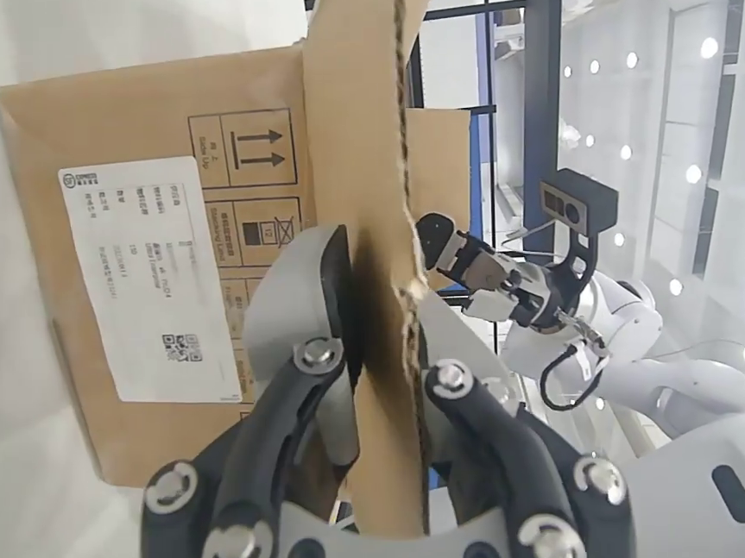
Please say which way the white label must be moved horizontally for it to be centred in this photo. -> Right
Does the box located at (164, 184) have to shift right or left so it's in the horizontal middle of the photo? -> Right
